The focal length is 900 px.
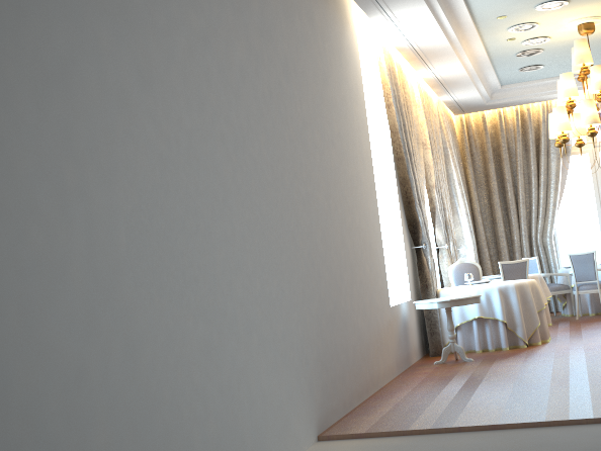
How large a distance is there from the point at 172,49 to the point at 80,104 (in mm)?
1218

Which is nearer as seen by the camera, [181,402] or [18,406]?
[18,406]

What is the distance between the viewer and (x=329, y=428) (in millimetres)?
7241

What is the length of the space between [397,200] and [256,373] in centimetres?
616

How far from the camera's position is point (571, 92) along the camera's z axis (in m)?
12.2

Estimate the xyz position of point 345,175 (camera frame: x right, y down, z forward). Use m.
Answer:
(0.45, -0.50, 8.97)

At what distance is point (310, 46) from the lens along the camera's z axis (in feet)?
27.1

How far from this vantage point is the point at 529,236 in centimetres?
1744

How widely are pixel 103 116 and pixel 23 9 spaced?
71cm

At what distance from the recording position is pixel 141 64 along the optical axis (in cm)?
475

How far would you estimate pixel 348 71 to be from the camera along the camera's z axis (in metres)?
9.75

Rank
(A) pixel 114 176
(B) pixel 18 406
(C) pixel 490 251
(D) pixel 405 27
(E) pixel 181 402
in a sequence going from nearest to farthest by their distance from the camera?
(B) pixel 18 406
(A) pixel 114 176
(E) pixel 181 402
(D) pixel 405 27
(C) pixel 490 251

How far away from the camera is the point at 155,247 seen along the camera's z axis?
465cm

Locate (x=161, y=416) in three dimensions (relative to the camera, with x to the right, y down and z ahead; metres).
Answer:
(-0.69, 0.94, 4.50)

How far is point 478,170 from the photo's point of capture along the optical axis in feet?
58.6

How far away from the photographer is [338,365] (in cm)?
780

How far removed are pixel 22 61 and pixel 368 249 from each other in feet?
20.5

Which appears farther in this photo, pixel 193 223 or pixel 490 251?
pixel 490 251

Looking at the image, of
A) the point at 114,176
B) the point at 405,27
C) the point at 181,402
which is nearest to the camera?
the point at 114,176

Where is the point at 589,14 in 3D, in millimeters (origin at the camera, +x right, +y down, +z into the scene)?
(3951, -2884, 12120)

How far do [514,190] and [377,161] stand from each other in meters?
6.72

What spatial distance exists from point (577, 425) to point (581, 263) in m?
8.93

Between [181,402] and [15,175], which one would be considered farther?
[181,402]
